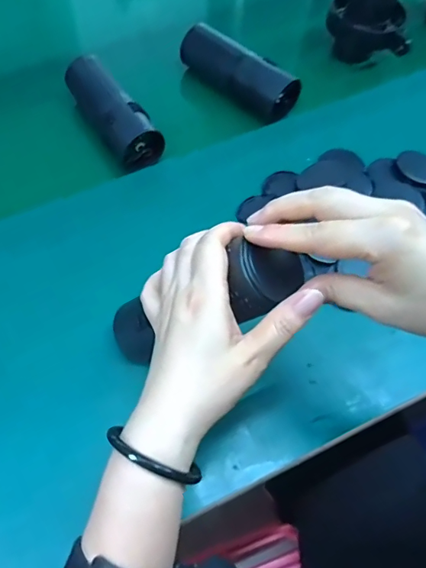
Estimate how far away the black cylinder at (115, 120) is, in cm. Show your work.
Endpoints: (72, 61), (154, 164)
Real span ≈ 15.8 cm
Span in pixels = √((154 - 72)² + (164 - 61)²) = 132 px
Focal length ≈ 460 px
Depth = focal length · real span / span in pixels = 460 · 15.8 / 132 = 55.1 cm
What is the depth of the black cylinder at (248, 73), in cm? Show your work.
Endpoints: (183, 38), (292, 108)
Real span ≈ 16.2 cm
Span in pixels = √((292 - 183)² + (108 - 38)²) = 130 px
Depth = focal length · real span / span in pixels = 460 · 16.2 / 130 = 57.3 cm
